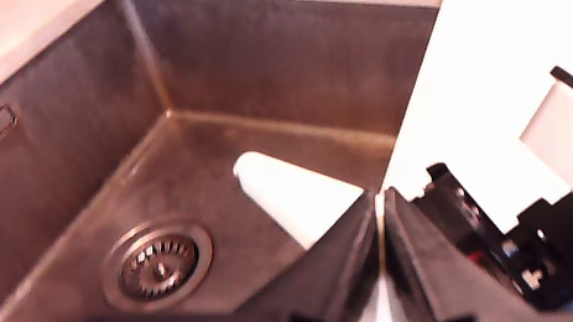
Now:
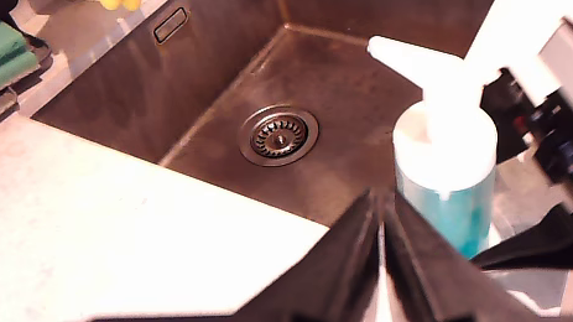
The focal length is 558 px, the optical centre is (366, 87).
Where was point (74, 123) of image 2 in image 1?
out of view
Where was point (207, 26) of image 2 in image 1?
[49, 127]
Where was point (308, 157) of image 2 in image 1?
[200, 292]
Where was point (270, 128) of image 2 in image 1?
[147, 255]
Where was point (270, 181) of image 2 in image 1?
out of view
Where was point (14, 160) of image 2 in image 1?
out of view
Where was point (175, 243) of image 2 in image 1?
out of view
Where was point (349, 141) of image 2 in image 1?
[255, 260]
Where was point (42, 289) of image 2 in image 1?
out of view
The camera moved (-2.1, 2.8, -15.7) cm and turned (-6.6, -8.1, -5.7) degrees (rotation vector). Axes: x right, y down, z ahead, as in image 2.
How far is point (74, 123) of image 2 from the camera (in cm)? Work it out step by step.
In image 1: out of view, so can't triangulate
Depth ≈ 62.7 cm
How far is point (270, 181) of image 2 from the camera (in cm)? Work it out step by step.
In image 1: out of view, so can't triangulate
Depth ≈ 73.1 cm
